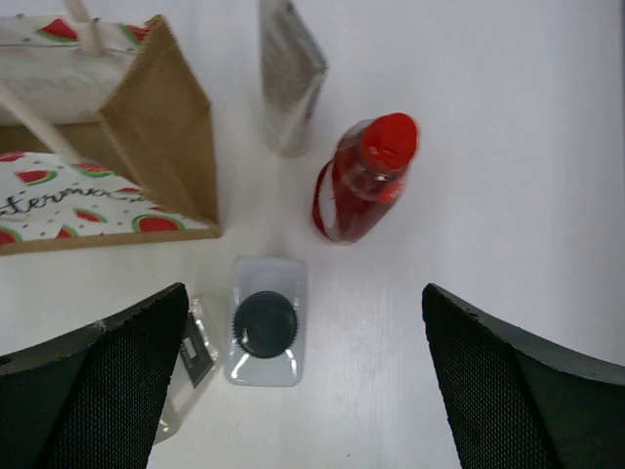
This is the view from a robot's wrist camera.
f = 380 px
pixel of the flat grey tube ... x=290, y=79
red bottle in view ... YES
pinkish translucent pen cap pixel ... not found
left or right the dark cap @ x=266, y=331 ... left
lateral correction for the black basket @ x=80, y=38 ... not in this picture
